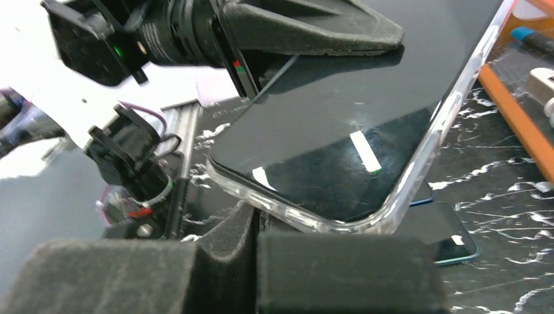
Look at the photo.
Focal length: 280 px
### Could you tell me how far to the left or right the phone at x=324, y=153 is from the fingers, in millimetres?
About 22 millimetres to the right.

